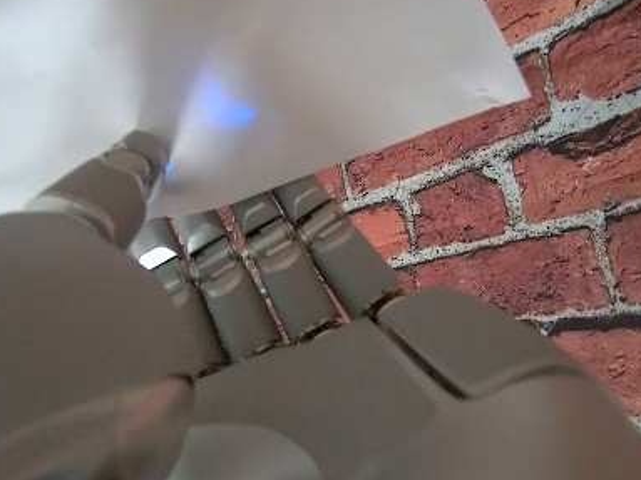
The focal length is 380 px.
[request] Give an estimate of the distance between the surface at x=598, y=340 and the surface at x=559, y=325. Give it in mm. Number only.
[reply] 24
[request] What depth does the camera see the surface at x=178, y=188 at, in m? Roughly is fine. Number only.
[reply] 0.13
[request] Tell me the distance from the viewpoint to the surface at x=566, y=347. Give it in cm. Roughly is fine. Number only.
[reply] 31
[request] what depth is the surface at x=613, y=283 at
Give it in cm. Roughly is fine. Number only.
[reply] 30
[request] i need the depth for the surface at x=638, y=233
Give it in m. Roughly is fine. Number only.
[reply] 0.29
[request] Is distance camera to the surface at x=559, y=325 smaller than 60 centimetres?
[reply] Yes.
